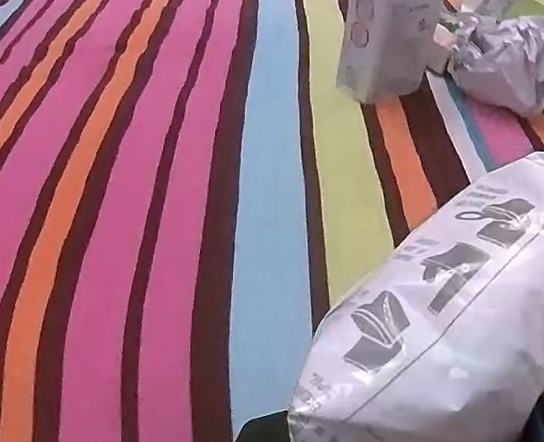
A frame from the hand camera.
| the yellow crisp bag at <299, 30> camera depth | yellow crisp bag not visible |
